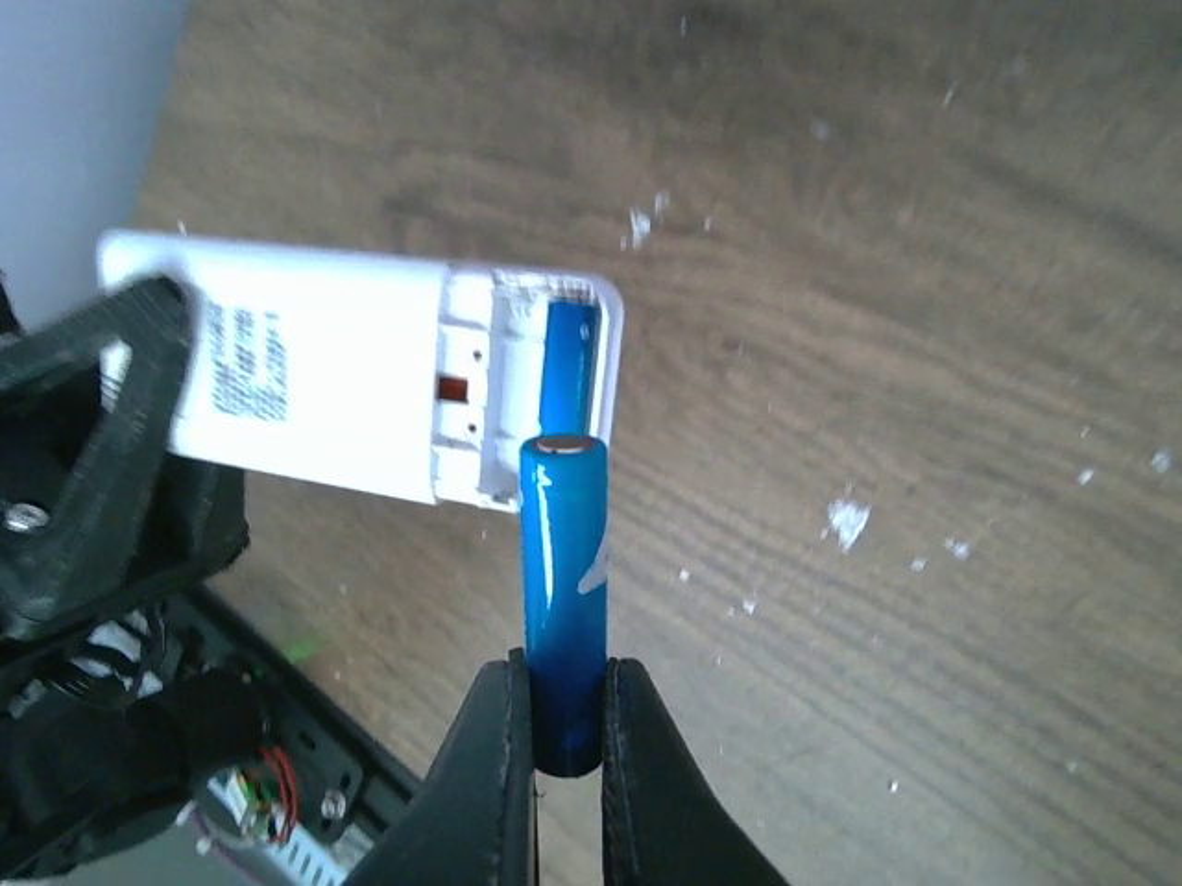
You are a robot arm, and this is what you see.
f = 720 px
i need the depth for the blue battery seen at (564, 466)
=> Approx. 3.1 in.
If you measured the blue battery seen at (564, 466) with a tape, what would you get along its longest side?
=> Approx. 1.7 in.
